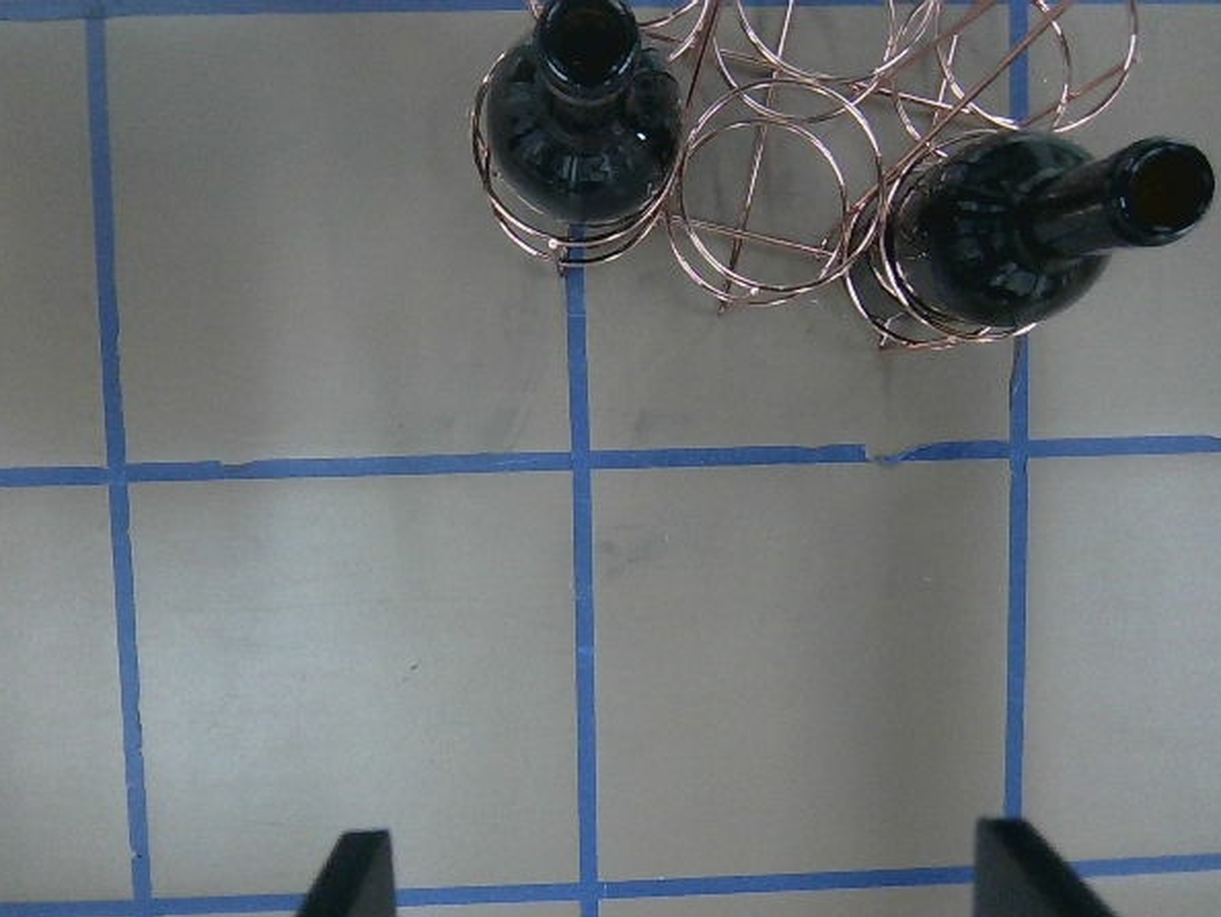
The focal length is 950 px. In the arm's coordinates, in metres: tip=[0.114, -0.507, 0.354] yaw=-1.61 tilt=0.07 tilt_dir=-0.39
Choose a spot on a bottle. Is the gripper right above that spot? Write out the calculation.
Bottle: pixel (582, 97)
Where the gripper would land: (615, 586)
Offset right in the picture ≈ -0.013 m
Offset up in the picture ≈ 0.161 m
Picture right, in the arm's axes = (cos(yaw), sin(yaw)) = (cos(-1.61), sin(-1.61)) = (-0.039, -0.999)
Picture up, in the arm's axes = (-sin(yaw), cos(yaw)) = (0.999, -0.039)
Move = offset right * picture right + offset up * picture up = -0.013 * (-0.039, -0.999) + 0.161 * (0.999, -0.039) = (0.161, 0.007) m
Target = tip + move = (0.114, -0.507) + (0.161, 0.007) = (0.275, -0.500) m
Length of the move = sqrt(0.161^2 + 0.007^2) = 0.161 m
Lined up (within 0.02 m)? 0.161 >= 0.02, so no
